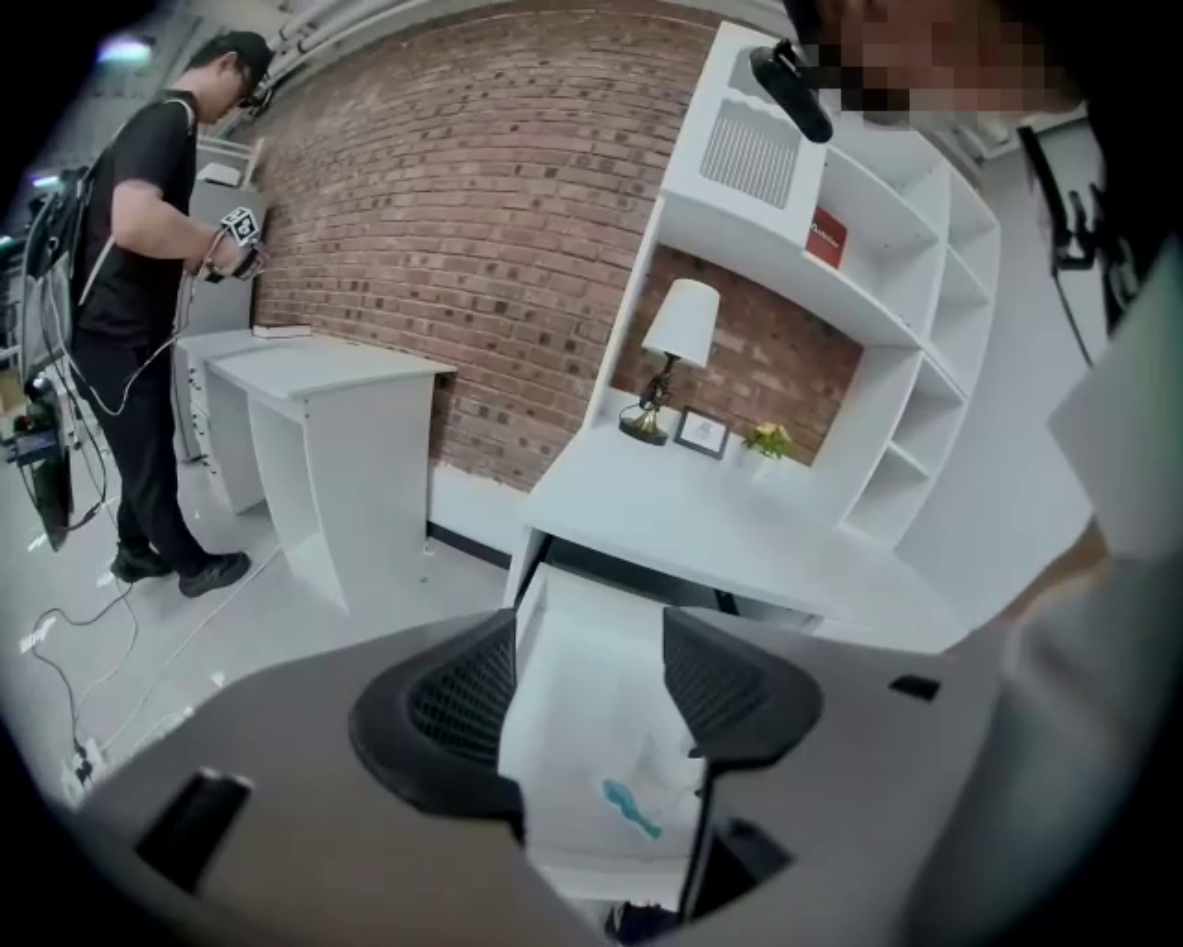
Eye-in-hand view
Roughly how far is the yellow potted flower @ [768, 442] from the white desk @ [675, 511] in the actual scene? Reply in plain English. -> The real-world distance between the yellow potted flower @ [768, 442] and the white desk @ [675, 511] is approximately 20.0 in.
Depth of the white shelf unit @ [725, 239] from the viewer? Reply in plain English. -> The camera sees the white shelf unit @ [725, 239] at a depth of 19.0 in.
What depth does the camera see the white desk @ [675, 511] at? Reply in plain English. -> The distance from the camera to the white desk @ [675, 511] is 14.7 in.
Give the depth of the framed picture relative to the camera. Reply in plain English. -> The framed picture has a depth from the camera of 30.2 in.
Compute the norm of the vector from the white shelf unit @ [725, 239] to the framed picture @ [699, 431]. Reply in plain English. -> The straight-line distance between the white shelf unit @ [725, 239] and the framed picture @ [699, 431] is 19.5 in.
